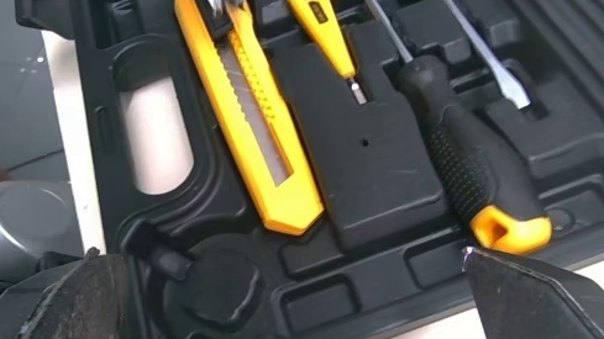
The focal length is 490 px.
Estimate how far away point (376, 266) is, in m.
0.174
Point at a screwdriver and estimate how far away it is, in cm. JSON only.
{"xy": [488, 184], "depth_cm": 16.0}
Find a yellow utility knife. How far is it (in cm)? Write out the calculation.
Pixel: (235, 73)
Edge pixels: (218, 121), (280, 97)
Size in pixels = √((280 - 218)² + (121 - 97)²) = 66 px
True size ≈ 2.8 cm
Distance from the camera = focal length × true size / size in pixels = 490 × 2.8 / 66 = 20.8 cm
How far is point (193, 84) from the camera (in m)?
0.208
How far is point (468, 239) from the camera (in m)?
0.170
